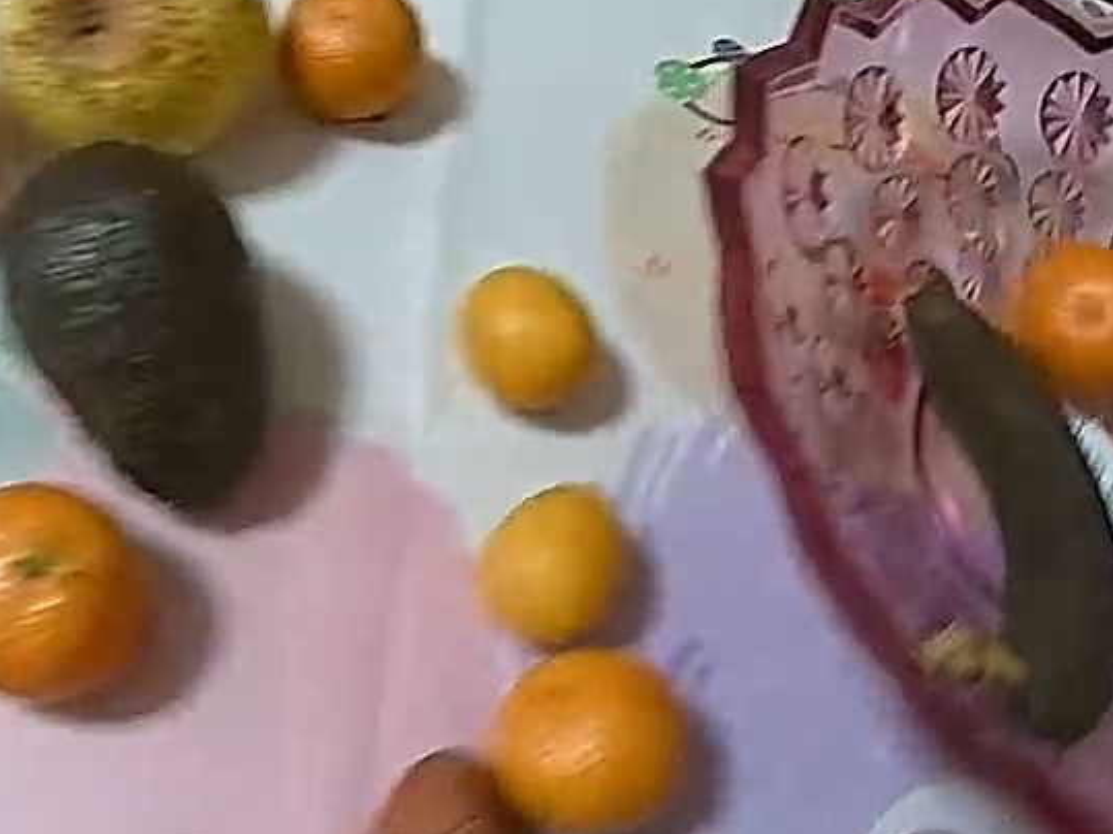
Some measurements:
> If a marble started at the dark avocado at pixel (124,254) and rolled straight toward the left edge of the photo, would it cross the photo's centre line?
No.
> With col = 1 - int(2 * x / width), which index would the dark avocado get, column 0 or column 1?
Column 1.
